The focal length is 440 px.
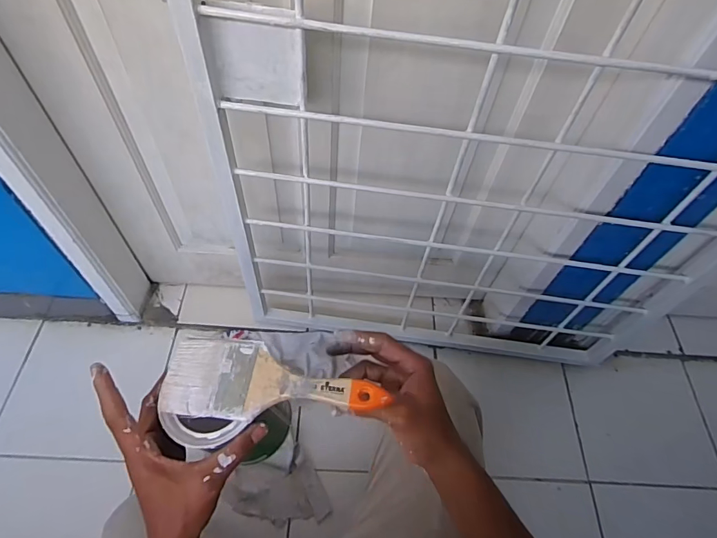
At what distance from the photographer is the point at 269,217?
821 mm

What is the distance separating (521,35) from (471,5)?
0.08 m

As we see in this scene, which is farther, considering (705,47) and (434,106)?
(434,106)

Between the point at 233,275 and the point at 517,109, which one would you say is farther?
the point at 233,275

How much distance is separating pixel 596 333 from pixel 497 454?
0.33 metres

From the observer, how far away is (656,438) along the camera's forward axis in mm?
981

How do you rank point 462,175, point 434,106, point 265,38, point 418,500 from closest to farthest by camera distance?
1. point 265,38
2. point 418,500
3. point 434,106
4. point 462,175

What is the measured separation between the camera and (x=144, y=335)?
3.234 feet

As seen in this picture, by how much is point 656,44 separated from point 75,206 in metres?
0.91

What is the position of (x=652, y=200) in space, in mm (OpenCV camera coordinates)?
(426, -98, 632)

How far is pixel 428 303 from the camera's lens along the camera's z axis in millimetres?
1076

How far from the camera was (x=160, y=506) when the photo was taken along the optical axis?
1.224 ft

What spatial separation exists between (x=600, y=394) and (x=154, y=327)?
41.12 inches

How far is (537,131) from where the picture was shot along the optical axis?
638 millimetres

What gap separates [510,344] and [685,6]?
2.303 feet

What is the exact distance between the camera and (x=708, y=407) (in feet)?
3.42

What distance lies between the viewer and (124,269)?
929mm

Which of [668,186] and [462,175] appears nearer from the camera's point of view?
[668,186]

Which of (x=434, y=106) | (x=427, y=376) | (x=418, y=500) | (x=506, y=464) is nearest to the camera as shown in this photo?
(x=427, y=376)

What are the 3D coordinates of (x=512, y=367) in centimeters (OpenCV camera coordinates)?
(34.3, 22.0, 97.6)

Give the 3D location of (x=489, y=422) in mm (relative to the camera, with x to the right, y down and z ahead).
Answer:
(292, 340, 972)

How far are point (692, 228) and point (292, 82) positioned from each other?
61.4 cm

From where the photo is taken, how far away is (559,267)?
0.77 meters
